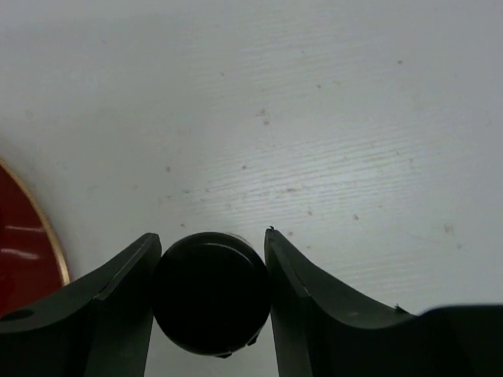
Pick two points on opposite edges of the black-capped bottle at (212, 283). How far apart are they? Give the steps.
Real span: about 4.1 cm
Edges: (203, 355), (219, 233)
Span in the image = sqrt((219 - 203)^2 + (355 - 233)^2) = 123 px
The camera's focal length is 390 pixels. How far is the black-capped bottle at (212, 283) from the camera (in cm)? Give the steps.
Distance = focal length * real span / span in the image = 390 * 4.1 / 123 = 13.0 cm
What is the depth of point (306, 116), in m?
0.272
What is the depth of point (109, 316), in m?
0.085
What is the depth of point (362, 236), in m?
0.257
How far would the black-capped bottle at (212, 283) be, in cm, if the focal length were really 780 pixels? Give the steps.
Distance = focal length * real span / span in the image = 780 * 4.1 / 123 = 26.0 cm
